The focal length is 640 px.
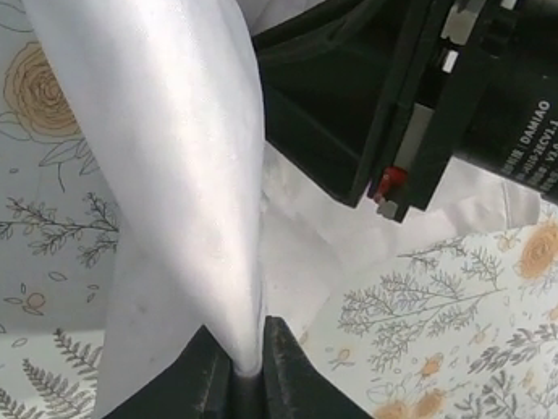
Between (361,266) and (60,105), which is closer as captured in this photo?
(60,105)

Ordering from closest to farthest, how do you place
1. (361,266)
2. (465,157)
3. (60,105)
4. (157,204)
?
(157,204)
(465,157)
(60,105)
(361,266)

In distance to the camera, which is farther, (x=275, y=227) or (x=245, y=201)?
(x=275, y=227)

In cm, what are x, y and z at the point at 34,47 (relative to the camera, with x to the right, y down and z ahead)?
(-9.2, -6.1, 23.8)

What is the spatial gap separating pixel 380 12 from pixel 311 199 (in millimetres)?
148

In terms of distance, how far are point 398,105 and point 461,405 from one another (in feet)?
1.19

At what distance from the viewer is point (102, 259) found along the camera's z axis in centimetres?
28.3

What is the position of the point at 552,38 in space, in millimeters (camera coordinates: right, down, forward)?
(77, -48, 184)

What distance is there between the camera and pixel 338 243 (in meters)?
0.36

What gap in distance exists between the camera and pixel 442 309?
17.12 inches

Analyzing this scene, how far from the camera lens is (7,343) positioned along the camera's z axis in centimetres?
27.2

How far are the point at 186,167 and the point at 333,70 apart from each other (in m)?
0.11

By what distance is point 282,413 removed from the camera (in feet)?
0.28

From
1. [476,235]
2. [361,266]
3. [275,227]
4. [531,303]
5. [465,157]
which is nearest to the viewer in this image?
[465,157]

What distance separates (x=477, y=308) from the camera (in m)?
0.46

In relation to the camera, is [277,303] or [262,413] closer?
[262,413]

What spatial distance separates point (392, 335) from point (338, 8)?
0.25 meters

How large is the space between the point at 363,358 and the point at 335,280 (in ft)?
0.23

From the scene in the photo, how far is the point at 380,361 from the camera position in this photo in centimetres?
41.8

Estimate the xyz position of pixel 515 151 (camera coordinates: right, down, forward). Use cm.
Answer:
(7.2, -1.7, 19.7)

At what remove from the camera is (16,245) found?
260 mm

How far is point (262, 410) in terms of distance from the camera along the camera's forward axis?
115 millimetres

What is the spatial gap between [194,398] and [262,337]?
4.2 centimetres
